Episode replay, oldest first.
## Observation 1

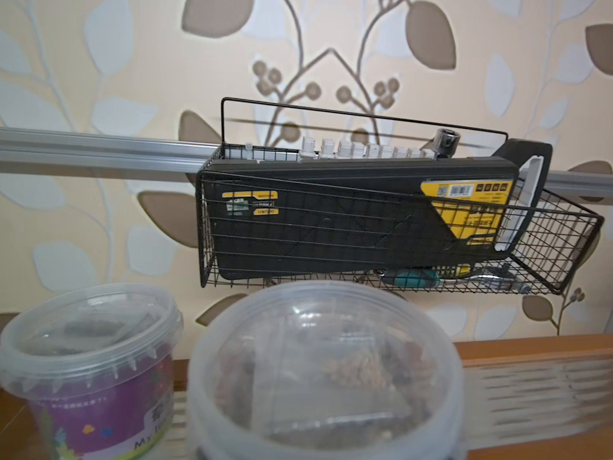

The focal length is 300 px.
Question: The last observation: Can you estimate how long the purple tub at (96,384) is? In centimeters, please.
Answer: 8.6 centimetres

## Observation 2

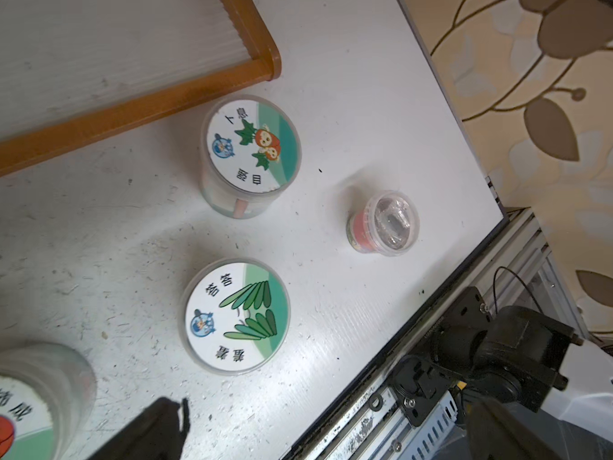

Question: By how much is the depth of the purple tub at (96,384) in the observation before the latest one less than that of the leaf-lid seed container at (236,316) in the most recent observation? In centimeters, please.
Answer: 10.7 centimetres

